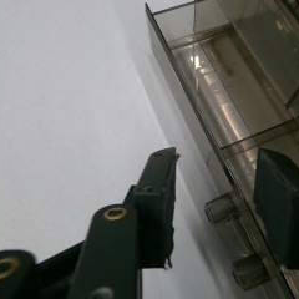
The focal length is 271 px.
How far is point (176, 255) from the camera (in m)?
0.12
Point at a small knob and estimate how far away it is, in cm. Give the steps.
Location: (219, 208)
Opposite edges: (207, 215), (234, 204)
Size in the image = √((234 − 207)² + (215 − 204)²) = 29 px
Actual size ≈ 1.1 cm
Depth = focal length × actual size ÷ size in the image = 271 × 1.1 ÷ 29 = 10.3 cm
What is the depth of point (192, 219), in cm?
12.4
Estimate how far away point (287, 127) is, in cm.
13.7
